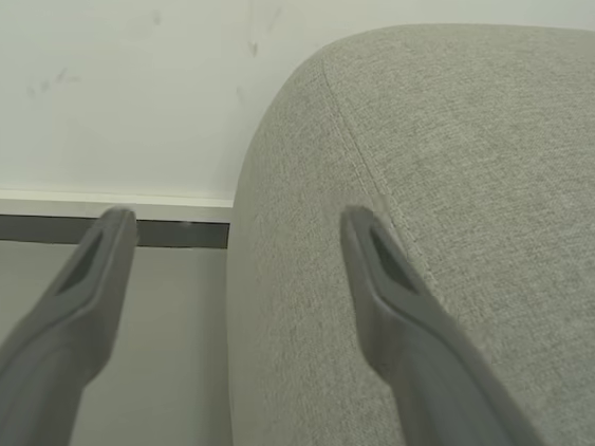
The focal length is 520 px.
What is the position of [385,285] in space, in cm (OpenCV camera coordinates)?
(1.5, 1.1, 9.0)

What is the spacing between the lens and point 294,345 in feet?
0.665

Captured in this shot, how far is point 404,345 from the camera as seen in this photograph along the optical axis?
0.260ft

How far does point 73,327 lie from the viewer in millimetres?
81

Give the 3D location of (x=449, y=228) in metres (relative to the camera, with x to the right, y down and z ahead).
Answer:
(0.050, 0.002, 0.175)

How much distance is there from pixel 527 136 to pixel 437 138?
3.3 centimetres

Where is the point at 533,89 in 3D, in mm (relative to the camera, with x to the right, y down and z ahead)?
(104, -60, 234)

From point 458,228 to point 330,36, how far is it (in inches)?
13.31

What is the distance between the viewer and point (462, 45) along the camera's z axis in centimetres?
27.9

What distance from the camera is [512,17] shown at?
478 mm

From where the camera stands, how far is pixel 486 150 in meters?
0.198

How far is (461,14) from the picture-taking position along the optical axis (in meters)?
0.470

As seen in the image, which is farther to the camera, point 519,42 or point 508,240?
point 519,42

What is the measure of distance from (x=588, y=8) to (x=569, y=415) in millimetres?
478

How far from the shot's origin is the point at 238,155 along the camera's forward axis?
0.526m

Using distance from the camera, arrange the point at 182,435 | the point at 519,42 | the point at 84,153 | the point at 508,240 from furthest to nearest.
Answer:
the point at 84,153
the point at 182,435
the point at 519,42
the point at 508,240

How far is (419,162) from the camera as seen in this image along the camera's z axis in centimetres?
20.3

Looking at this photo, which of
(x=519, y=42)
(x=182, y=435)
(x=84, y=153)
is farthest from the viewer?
(x=84, y=153)

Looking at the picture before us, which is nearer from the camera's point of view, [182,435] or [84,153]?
[182,435]

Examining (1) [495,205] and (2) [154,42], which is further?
(2) [154,42]

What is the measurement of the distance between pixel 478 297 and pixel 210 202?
427mm

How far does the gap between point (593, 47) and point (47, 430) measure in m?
0.321

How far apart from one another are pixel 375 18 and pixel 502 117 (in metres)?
0.285
